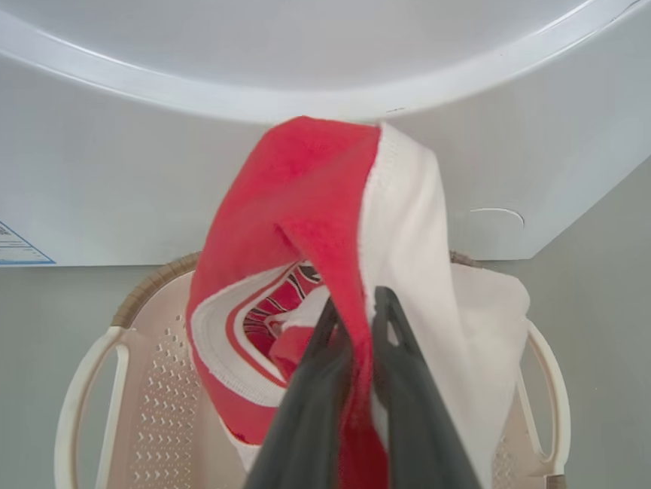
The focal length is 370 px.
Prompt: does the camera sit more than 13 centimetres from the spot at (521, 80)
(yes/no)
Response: yes

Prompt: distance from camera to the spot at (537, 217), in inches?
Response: I'd estimate 11.7 inches.

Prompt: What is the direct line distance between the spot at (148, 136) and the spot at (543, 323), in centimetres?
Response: Best guess: 46.1 centimetres.

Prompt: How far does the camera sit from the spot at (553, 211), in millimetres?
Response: It's about 287 millimetres away.

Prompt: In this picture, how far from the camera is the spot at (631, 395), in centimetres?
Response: Around 39.5 centimetres.

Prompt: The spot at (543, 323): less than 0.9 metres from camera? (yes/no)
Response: yes

